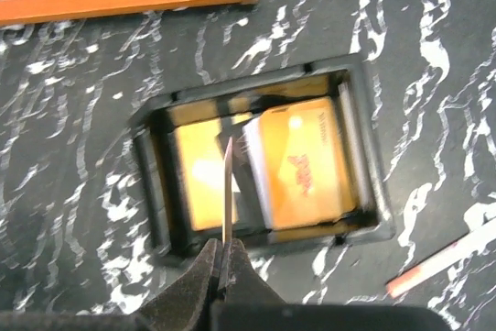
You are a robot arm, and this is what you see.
**Question:** Need to know: does aligning with the tray located at <368, 155> require a leftward move of the jaws? True or false?
**Answer:** false

**Question:** left or right for the orange card located at <308, 164>
**Answer:** right

**Question:** Are the gripper fingertips closer than 3 inches to the gold card located at <201, 173>? True or false?
**Answer:** false

**Question:** Along the gripper's forward direction, how far do the fingertips have left to the tray located at <368, 155>? Give it in inches.
**Answer:** 4.4 inches

**Question:** Does the TCP fall short of the orange card located at <308, 164> after 7.3 inches along its heading? True or false?
**Answer:** false

